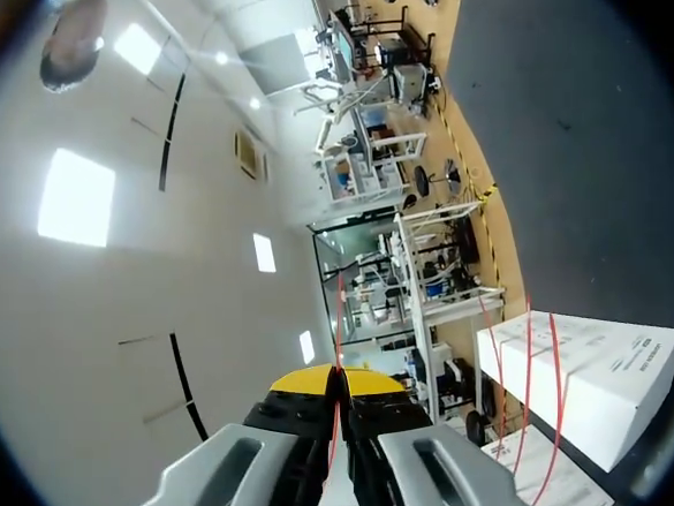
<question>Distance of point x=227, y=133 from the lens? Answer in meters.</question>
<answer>Around 3.052 m</answer>
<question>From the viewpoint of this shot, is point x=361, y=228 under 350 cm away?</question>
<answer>No</answer>
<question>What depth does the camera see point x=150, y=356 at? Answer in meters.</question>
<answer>Around 1.247 m</answer>
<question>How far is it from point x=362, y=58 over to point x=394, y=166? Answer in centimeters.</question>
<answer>Around 238.9 cm</answer>
